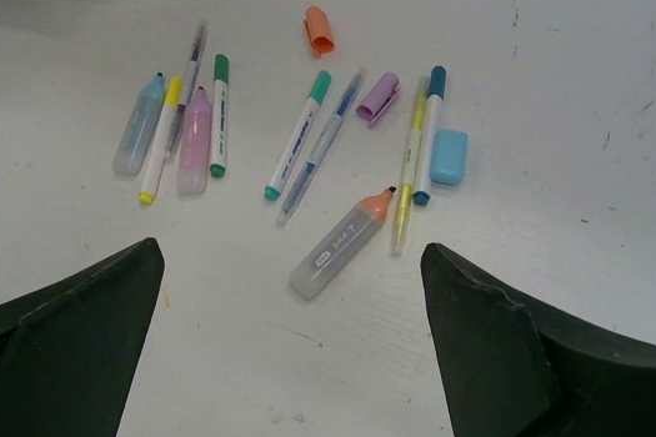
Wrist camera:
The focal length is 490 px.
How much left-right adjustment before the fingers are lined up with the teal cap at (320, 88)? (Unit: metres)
Right by 0.012 metres.
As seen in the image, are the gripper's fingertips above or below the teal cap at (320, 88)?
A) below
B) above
A
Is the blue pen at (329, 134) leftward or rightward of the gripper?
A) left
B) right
B
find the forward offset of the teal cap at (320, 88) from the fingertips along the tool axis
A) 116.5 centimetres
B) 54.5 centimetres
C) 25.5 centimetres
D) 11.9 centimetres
C
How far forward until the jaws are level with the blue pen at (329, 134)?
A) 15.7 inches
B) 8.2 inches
B
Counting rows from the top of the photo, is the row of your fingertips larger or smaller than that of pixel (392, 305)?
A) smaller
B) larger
A
